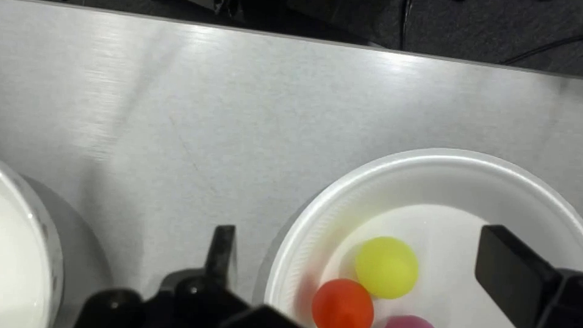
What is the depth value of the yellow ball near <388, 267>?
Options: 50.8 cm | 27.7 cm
27.7 cm
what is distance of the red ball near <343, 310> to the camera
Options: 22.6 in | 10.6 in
10.6 in
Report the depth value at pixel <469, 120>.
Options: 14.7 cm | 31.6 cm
31.6 cm
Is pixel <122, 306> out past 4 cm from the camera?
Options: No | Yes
Yes
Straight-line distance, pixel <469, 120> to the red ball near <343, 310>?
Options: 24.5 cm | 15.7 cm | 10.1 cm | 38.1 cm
15.7 cm
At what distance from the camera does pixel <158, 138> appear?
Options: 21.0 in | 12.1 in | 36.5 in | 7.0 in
12.1 in
